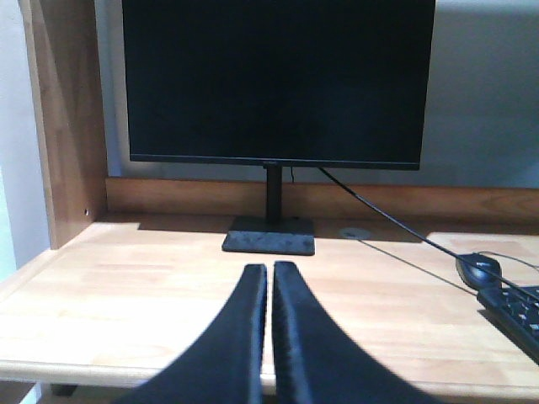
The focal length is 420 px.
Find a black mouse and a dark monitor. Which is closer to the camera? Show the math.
Black mouse: pixel (479, 270), depth ≈ 63.0 cm
Dark monitor: pixel (277, 80), depth ≈ 73.5 cm
Depths: 63.0 < 73.5
Answer: black mouse
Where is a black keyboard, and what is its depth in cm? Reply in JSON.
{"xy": [514, 316], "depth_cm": 52.7}
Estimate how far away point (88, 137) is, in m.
0.84
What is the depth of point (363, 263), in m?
0.73
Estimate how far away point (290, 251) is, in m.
0.75
